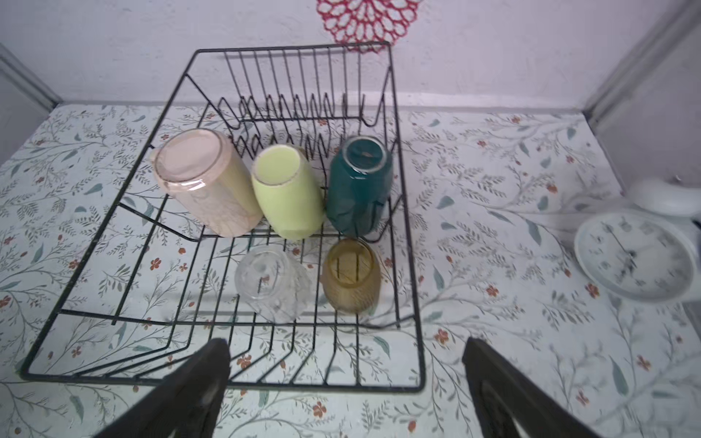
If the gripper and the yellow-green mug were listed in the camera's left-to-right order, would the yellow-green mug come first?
Yes.
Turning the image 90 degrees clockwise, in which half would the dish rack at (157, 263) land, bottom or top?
Top.
